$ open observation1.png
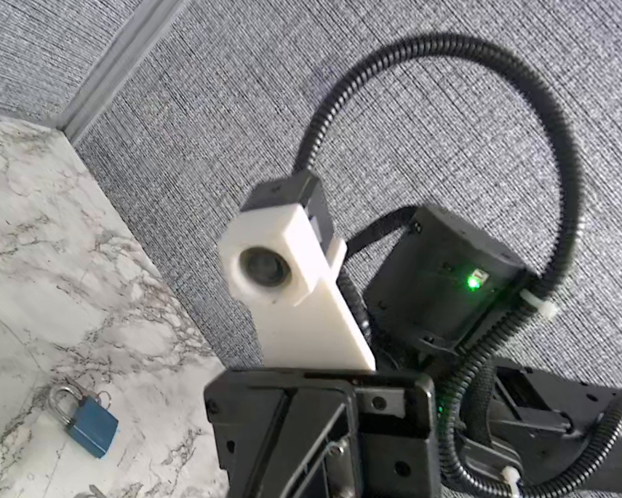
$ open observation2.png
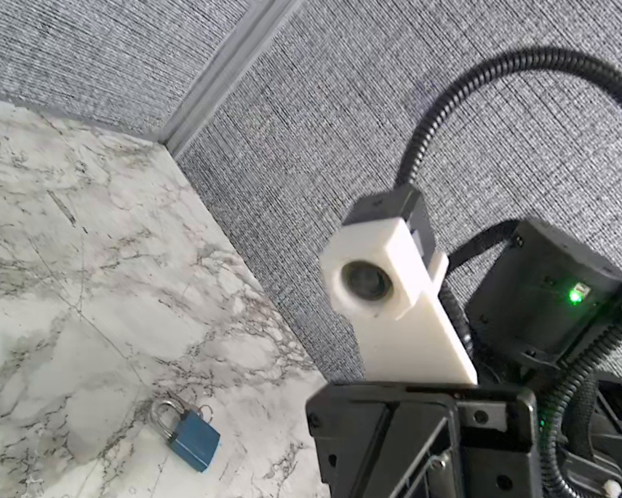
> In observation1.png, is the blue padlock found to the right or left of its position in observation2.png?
left
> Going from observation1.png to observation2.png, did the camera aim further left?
yes
